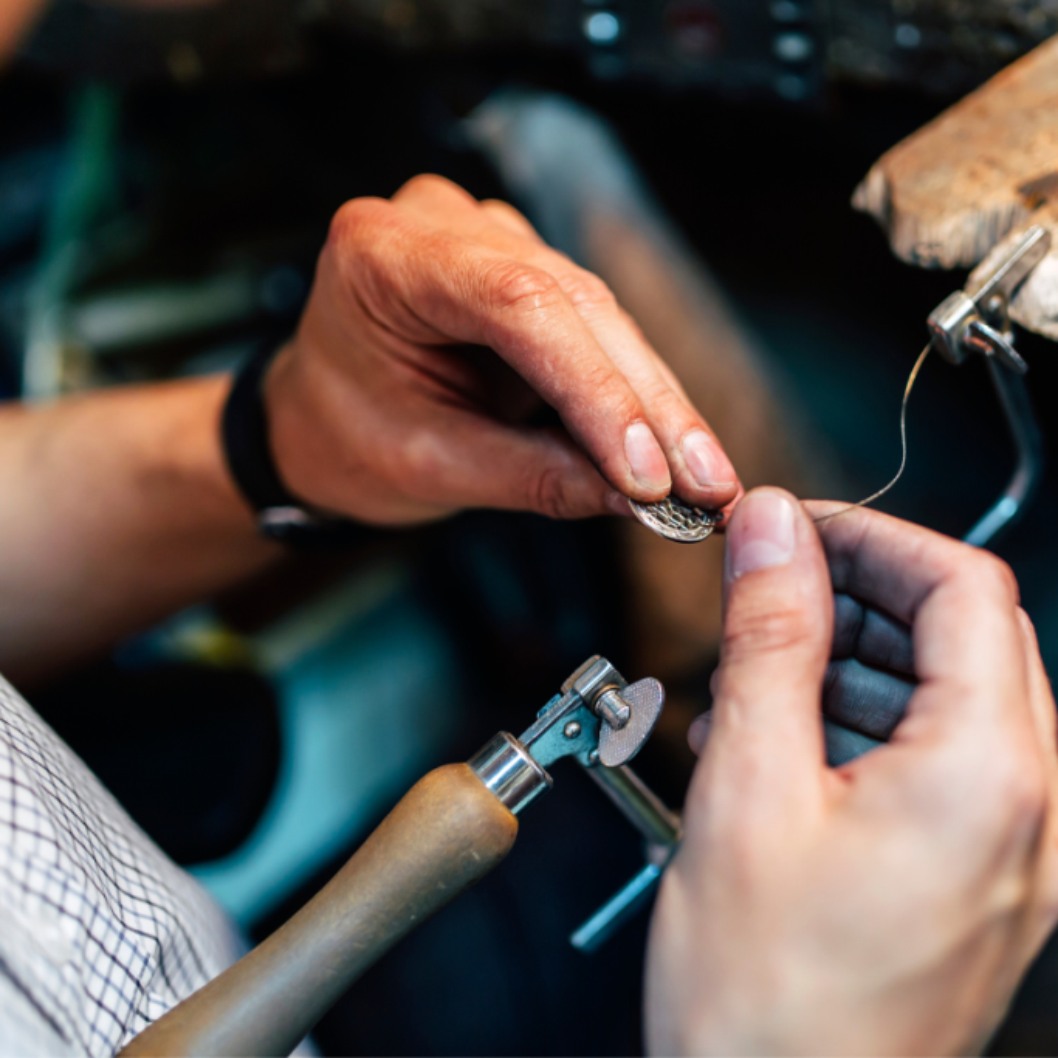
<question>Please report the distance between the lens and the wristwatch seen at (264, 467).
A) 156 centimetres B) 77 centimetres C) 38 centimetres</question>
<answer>C</answer>
